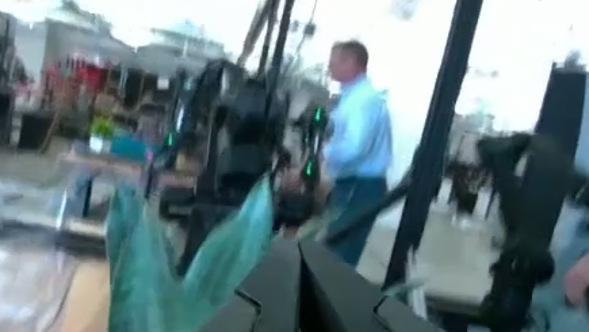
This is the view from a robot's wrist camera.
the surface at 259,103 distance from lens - 64.4cm
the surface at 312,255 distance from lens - 9.4cm
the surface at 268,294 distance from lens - 7.3cm
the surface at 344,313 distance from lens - 7.0cm
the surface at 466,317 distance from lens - 86.0cm
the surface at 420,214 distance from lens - 80.6cm
